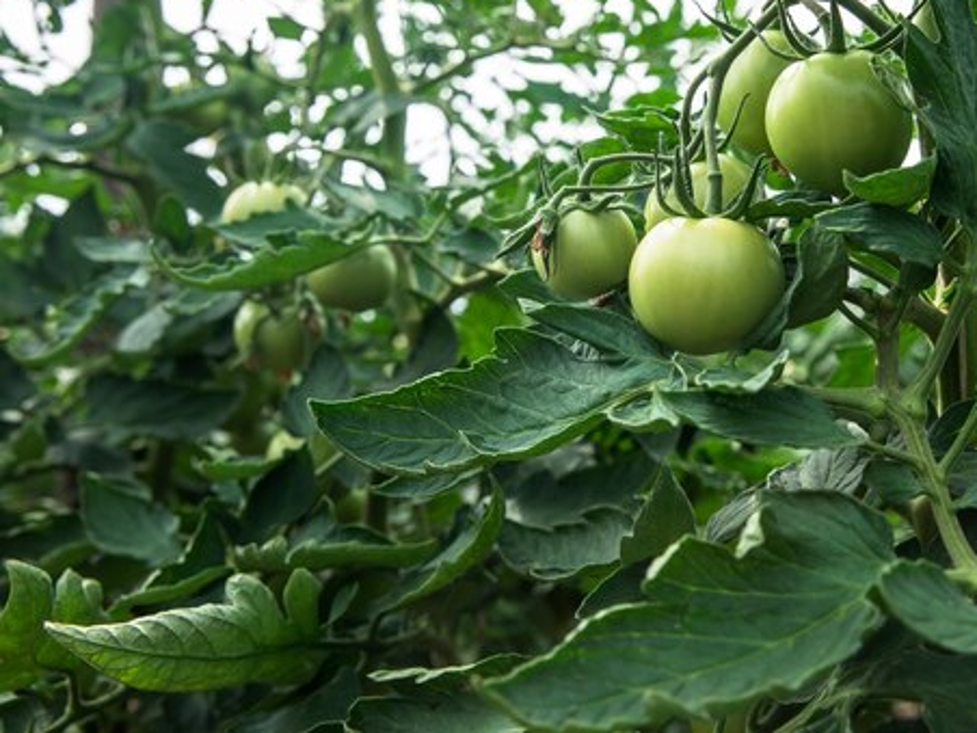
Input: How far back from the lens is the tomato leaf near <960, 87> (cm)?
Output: 76.2
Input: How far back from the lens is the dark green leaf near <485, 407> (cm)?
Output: 76.6
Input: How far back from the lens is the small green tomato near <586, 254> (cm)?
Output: 84.5
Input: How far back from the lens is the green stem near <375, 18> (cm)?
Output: 134.6
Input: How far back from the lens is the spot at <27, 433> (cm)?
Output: 141.9
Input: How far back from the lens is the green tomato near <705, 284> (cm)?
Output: 76.5
